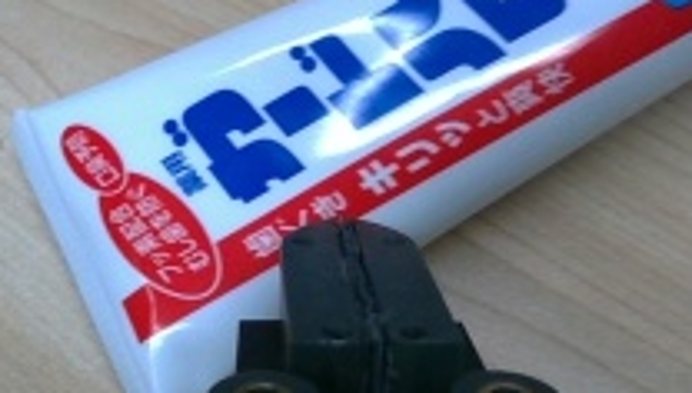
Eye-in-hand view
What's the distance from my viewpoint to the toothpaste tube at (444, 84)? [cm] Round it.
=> Somewhere near 11 centimetres.
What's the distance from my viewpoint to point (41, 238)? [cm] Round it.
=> Somewhere near 13 centimetres.
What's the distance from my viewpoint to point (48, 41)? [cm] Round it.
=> Somewhere near 14 centimetres.
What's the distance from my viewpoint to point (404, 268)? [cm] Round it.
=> Somewhere near 8 centimetres.
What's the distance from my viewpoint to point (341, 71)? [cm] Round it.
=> Somewhere near 12 centimetres.
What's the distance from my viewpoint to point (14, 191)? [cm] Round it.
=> Somewhere near 13 centimetres.
